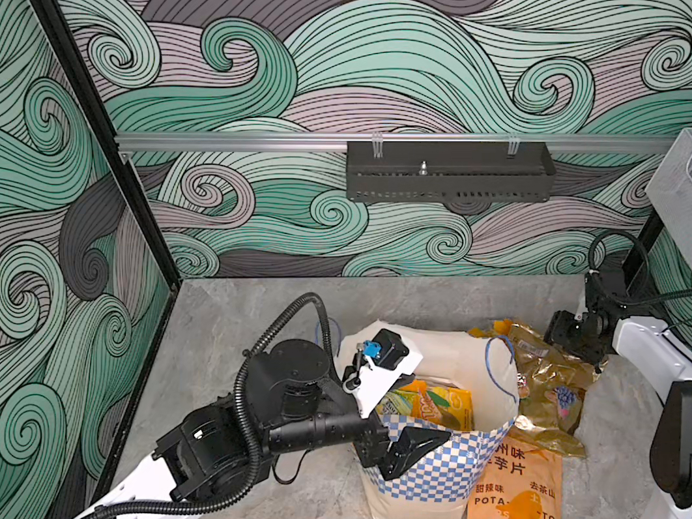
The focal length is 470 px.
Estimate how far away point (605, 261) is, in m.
1.267
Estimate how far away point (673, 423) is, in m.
0.522
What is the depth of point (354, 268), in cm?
127.2
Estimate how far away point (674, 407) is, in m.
0.519
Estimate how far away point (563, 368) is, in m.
0.950
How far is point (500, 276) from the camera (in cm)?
127.4
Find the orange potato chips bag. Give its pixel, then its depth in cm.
(519, 481), 86.6 cm
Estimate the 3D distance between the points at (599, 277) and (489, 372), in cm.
27.6
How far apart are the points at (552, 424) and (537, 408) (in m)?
0.040
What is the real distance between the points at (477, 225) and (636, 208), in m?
0.375
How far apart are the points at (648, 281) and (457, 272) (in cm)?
47.8
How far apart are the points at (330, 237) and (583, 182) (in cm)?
60.8
